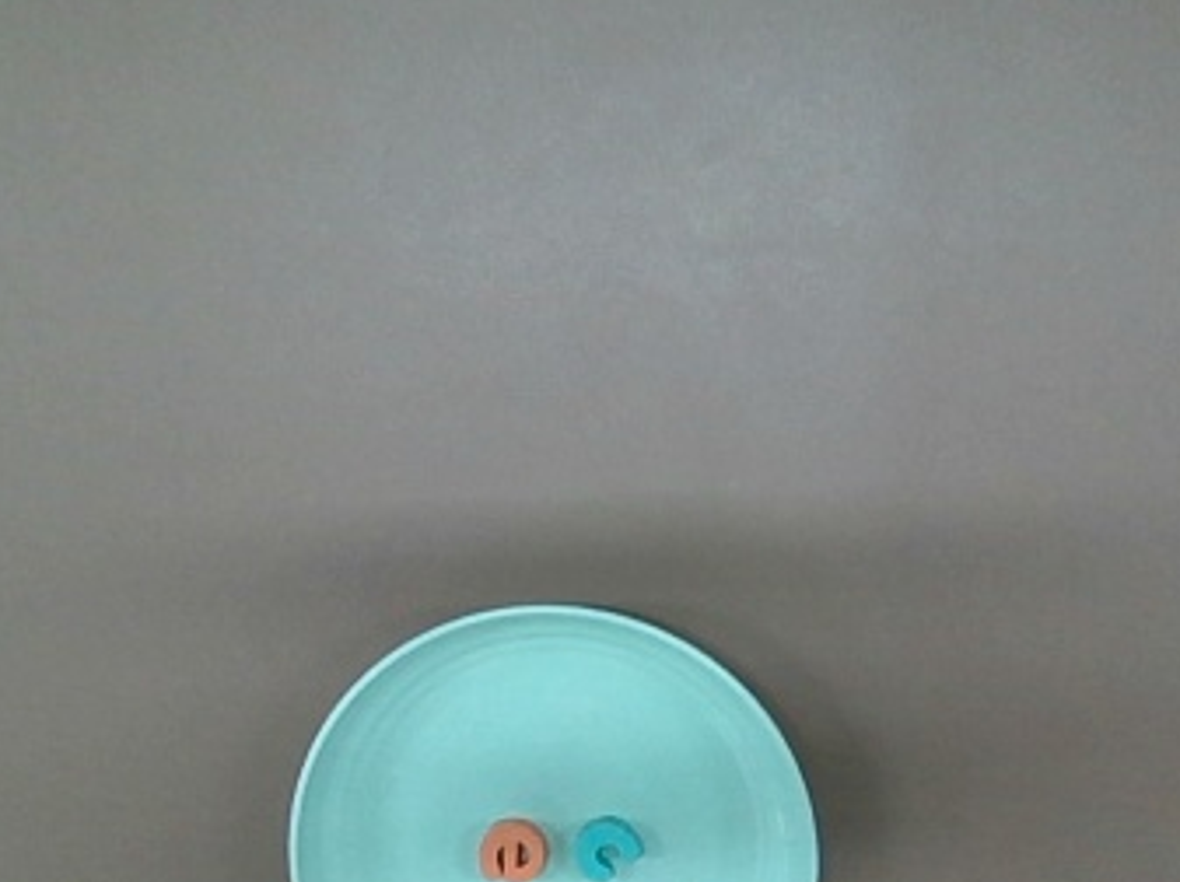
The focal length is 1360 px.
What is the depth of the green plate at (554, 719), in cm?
50.8
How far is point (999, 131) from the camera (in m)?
0.475
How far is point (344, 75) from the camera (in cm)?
47.7
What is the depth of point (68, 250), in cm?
49.1
